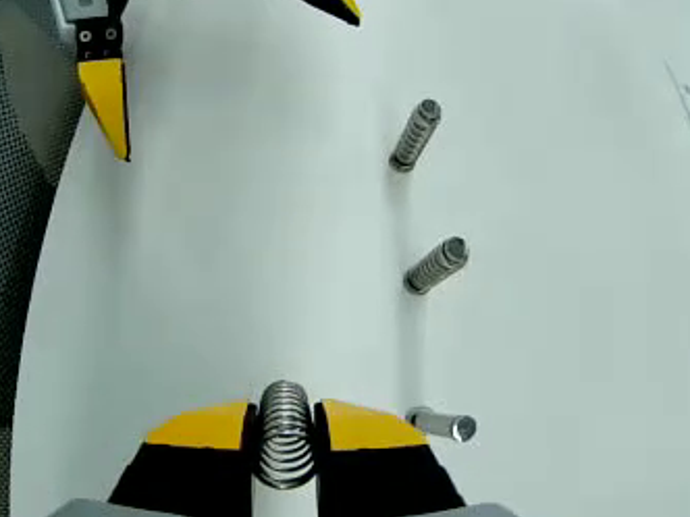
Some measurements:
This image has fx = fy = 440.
camera-to-bare pin at column 441, row 424 distance (mm) ... 186
the spot at column 624, row 187 to the bare pin at column 441, row 424 straight line (mm) ... 250
nearer to lens (the spot at column 90, row 9 / the spot at column 526, row 32) ... spot at column 90, row 9
closer to viewer the spot at column 327, row 279 vs the spot at column 624, row 187 ... spot at column 327, row 279
closest between the spot at column 618, row 212 and the spot at column 217, row 424 ... spot at column 217, row 424
the spot at column 373, row 55 camera distance (mm) ... 297
